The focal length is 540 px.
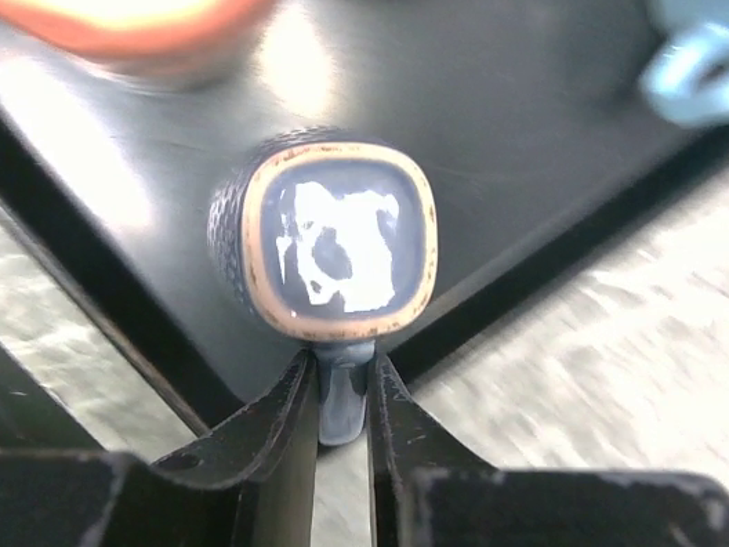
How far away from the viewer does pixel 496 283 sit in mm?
229

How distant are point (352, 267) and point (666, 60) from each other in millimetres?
178

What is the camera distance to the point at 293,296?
0.115 metres

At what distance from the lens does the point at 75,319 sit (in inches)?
7.83

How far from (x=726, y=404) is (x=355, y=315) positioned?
0.272 meters

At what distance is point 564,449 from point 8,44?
0.934ft

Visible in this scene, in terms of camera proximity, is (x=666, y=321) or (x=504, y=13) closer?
(x=504, y=13)

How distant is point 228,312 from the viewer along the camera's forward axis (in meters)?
0.209

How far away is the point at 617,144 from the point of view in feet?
0.764

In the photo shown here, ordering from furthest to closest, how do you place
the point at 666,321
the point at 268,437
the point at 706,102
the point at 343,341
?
the point at 666,321
the point at 706,102
the point at 343,341
the point at 268,437

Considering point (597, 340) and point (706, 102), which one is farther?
point (597, 340)

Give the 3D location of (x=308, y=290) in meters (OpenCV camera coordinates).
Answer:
(-0.012, 0.004, 0.115)

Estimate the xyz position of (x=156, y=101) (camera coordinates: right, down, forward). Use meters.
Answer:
(-0.071, -0.059, 0.188)

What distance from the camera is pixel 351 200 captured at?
115mm

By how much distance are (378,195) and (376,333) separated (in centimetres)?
3.1

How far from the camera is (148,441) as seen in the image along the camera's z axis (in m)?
0.216

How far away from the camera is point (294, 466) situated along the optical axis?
0.089 metres
